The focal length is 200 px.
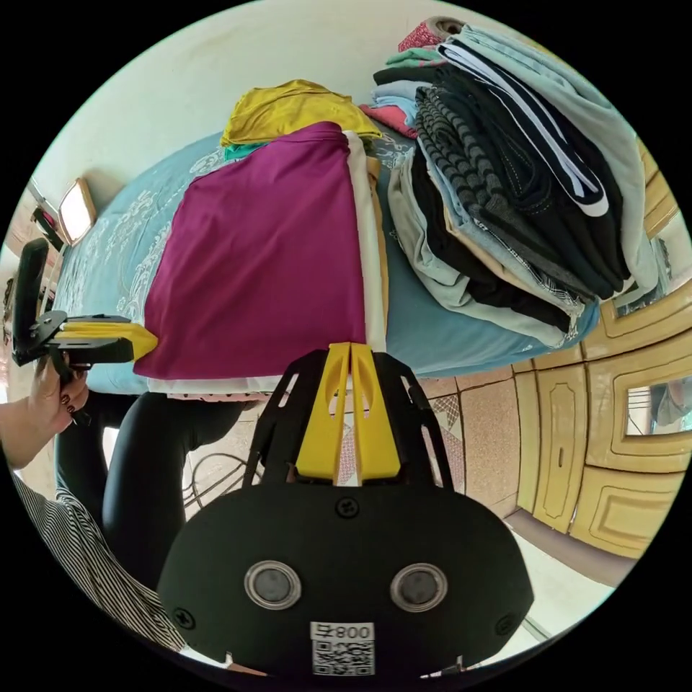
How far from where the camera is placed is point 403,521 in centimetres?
4.1

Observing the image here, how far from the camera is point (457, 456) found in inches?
32.59

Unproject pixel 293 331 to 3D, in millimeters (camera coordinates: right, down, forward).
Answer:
(-52, -18, 180)

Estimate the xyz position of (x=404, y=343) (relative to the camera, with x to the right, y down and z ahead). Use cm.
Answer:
(8.1, -1.2, 29.0)

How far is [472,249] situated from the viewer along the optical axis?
7.66 inches

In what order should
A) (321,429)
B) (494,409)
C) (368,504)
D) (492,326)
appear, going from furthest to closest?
(494,409), (492,326), (321,429), (368,504)

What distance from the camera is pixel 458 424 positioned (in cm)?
85.5

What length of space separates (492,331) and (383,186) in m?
0.340

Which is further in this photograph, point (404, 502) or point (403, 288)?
point (403, 288)

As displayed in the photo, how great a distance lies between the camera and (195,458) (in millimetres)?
820

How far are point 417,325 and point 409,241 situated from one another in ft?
0.414

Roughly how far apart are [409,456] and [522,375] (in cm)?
125.9

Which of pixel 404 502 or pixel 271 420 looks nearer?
pixel 404 502

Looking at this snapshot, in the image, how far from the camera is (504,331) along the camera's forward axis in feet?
0.940

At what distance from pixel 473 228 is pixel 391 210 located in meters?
0.188

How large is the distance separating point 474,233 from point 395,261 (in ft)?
0.463

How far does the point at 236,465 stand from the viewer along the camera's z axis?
799 millimetres

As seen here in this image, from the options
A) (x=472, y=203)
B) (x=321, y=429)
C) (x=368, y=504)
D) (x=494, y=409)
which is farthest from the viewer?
(x=494, y=409)

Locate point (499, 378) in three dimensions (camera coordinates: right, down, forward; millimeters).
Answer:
(790, 139, 888)

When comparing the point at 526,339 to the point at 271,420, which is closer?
the point at 271,420

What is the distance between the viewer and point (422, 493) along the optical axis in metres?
0.047

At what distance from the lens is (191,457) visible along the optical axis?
0.821 metres

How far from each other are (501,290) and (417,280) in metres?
0.126
